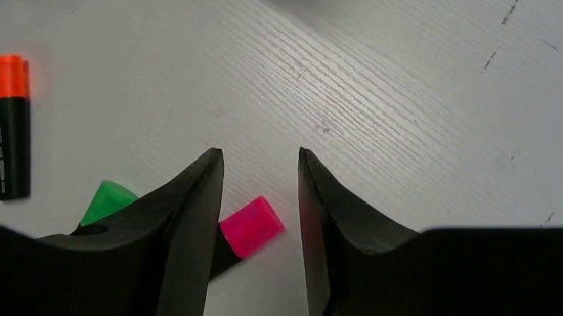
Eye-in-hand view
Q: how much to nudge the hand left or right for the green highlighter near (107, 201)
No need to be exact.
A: left: 105 mm
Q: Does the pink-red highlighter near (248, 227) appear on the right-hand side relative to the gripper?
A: no
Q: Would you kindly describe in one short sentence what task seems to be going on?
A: The open gripper seems to be getting ready to pick up one of the markers on the pale surface.
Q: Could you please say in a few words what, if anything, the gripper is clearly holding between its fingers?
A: Nothing between its fingers
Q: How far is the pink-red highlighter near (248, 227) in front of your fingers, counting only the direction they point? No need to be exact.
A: roughly 20 mm
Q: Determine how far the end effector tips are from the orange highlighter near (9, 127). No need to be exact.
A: roughly 227 mm
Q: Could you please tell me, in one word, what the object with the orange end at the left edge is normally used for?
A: Highlighting
